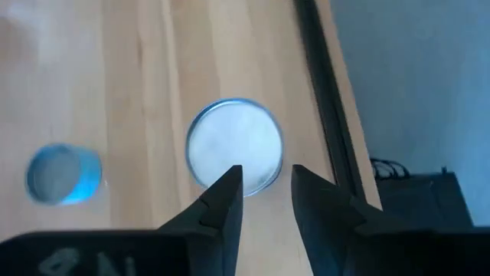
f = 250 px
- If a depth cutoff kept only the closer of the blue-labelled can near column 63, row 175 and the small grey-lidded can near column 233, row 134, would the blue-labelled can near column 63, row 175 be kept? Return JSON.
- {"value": "no"}
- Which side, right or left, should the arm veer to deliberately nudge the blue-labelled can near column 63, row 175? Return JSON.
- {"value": "left"}
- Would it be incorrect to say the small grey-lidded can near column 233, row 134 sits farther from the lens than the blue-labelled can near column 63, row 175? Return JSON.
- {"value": "yes"}
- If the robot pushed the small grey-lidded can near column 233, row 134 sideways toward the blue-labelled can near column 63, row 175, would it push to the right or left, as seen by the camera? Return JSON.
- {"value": "left"}
